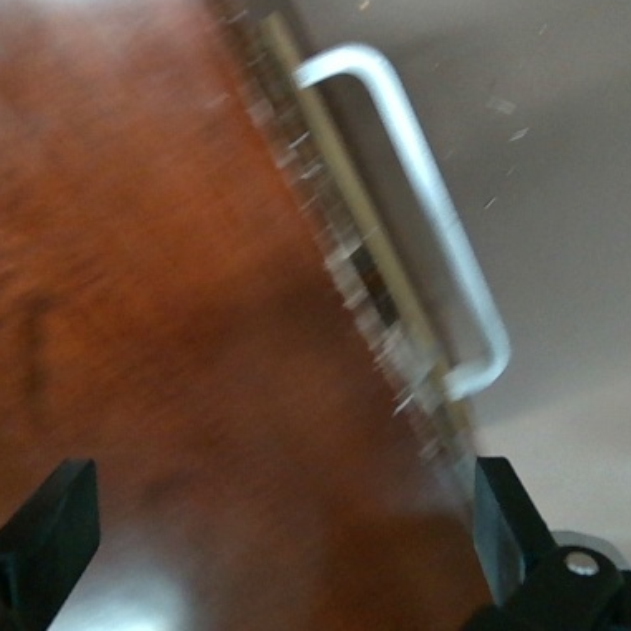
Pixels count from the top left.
**Looking at the image, how far left or right of the fingertips is the white handle?**
right by 0.022 m

**Looking down the gripper's axis, how far ahead of the tips is the white handle?**
0.092 m

